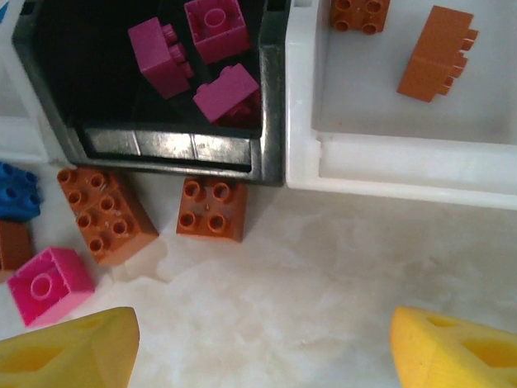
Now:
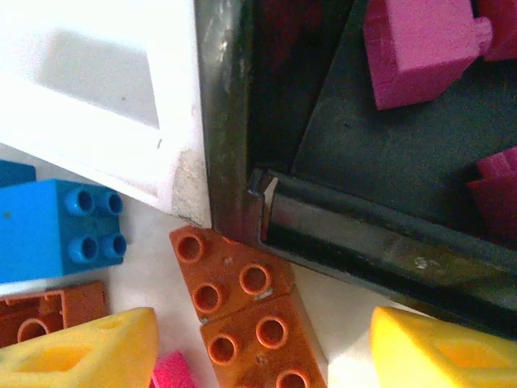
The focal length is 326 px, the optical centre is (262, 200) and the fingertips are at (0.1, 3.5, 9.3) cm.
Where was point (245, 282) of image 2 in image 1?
[92, 184]
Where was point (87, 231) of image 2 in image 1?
[9, 185]
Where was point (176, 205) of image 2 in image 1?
[49, 153]
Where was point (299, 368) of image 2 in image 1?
[121, 218]
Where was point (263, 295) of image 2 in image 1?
[102, 188]
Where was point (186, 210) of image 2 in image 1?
[54, 155]
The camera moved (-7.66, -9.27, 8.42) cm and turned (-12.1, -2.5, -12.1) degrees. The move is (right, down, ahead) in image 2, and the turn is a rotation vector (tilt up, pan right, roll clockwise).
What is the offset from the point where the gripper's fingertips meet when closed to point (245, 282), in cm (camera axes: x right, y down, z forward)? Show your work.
Match in image 1: (92, 184)
Lens distortion: small
With the camera's turn undone = (92, 184) rotated by (12.1, 2.5, 12.1) degrees = (117, 80)
Disparity in y = 80 - 282 = -202 px
Pixels from centre = 80 - 200 = -120 px
Depth = (focal length * move down - pixels from centre * move ahead) / disparity = (326 * (-9.27) - (-120) * 8.42) / (-202) = (-3022.02 - (-1010.4)) / (-202) = -2011.62 / (-202) = 10.0 cm
Right of the camera = (x - centre x) * depth / focal length = (245 - 262) * 10.0 / 326 = -0.5 cm
Down from the camera = (y - centre y) * depth / focal length = (282 - 200) * 10.0 / 326 = 2.5 cm
Offset = (right, down, depth) - fingertips = (-0.5, 2.5, 10.0) - (0.1, 3.5, 9.3) = (-0.6, -1.0, 0.7) cm
Is that point where the fingertips would close? maybe
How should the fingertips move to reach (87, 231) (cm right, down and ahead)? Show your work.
Match in image 1: (9, 185)
Lens distortion: small
With the camera's turn undone = (9, 185) rotated by (12.1, 2.5, 12.1) degrees = (35, 63)
Disparity in y = 63 - 231 = -168 px
Pixels from centre = 63 - 200 = -137 px
Depth = (focal length * move down - pixels from centre * move ahead) / disparity = (326 * (-9.27) - (-137) * 8.42) / (-168) = (-3022.02 - (-1153.54)) / (-168) = -1868.48 / (-168) = 11.1 cm
Right of the camera = (x - centre x) * depth / focal length = (87 - 262) * 11.1 / 326 = -6.0 cm
Down from the camera = (y - centre y) * depth / focal length = (231 - 200) * 11.1 / 326 = 1.1 cm
Offset = (right, down, depth) - fingertips = (-6.0, 1.1, 11.1) - (0.1, 3.5, 9.3) = (-6.1, -2.4, 1.8) cm
Is that point where the fingertips would close? no
